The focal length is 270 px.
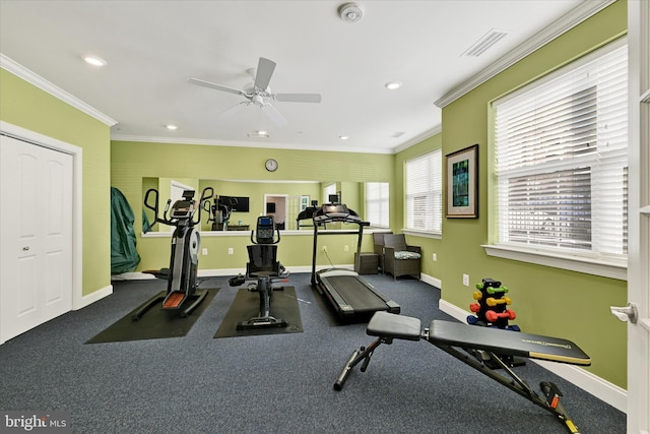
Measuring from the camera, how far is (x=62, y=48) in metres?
2.34

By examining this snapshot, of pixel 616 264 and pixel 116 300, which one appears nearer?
pixel 616 264

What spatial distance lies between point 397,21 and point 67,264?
4487mm

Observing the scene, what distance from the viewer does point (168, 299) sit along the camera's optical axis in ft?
10.8

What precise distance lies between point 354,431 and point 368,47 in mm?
2818

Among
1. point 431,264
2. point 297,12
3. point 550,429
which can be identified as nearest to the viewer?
point 550,429

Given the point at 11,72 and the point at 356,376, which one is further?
the point at 11,72

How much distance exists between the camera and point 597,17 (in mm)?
1821

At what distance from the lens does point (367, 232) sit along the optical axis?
591 centimetres

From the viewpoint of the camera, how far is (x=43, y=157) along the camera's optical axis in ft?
9.81

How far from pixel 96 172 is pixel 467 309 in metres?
5.21

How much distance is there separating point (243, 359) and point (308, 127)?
11.4 ft

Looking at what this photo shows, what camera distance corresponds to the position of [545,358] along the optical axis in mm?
1487

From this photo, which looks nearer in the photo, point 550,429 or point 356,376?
point 550,429

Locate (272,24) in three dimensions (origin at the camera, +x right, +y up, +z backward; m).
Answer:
(-0.40, 1.47, -2.05)

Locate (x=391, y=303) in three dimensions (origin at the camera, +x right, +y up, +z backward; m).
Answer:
(0.79, -1.03, -3.18)

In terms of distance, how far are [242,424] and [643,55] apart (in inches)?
94.4

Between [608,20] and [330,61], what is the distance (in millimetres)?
1985

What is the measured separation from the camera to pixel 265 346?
2.51 m

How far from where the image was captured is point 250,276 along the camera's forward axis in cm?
317

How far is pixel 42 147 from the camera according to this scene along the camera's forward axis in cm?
299

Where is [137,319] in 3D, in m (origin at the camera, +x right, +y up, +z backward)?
(-2.16, -1.18, -3.07)

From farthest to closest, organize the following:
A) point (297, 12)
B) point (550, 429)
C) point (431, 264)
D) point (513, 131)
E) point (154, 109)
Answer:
point (431, 264) → point (154, 109) → point (513, 131) → point (297, 12) → point (550, 429)
